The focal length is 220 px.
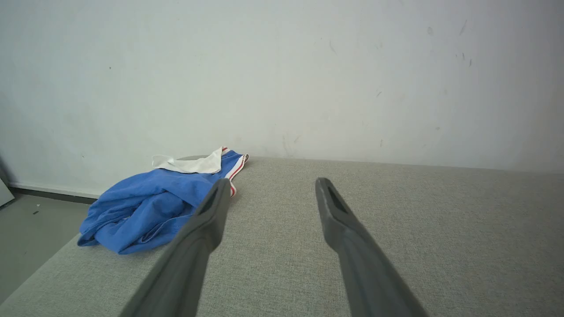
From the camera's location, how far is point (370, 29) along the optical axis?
47.2cm

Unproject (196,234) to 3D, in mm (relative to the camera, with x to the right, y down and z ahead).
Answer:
(-29, 28, 74)

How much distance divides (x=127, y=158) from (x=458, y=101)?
1051mm

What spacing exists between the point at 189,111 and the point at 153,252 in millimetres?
475

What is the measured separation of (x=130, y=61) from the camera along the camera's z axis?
2.048 feet

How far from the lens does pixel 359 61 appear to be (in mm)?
506

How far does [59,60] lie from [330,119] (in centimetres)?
87.8

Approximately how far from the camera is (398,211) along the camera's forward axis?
12.35 inches

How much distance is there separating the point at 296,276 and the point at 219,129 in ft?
1.72

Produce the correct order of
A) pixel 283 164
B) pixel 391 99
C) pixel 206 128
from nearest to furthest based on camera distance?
pixel 283 164 < pixel 391 99 < pixel 206 128

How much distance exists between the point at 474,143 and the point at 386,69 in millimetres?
295

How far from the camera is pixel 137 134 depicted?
0.75 metres

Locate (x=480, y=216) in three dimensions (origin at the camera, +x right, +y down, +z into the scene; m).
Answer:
(0.278, 0.089, 0.296)

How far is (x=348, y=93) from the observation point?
545mm

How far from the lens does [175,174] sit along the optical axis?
410 mm

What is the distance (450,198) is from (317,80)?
369 mm

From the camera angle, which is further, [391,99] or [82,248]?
[391,99]

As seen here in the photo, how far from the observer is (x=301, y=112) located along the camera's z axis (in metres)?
0.59

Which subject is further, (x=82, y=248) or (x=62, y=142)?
(x=62, y=142)

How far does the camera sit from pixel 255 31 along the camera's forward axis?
0.52 metres

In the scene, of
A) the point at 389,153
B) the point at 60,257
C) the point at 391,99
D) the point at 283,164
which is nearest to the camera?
the point at 60,257

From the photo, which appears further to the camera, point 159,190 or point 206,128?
point 206,128

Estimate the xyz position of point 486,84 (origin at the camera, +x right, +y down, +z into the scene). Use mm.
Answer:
(457, -154, 469)
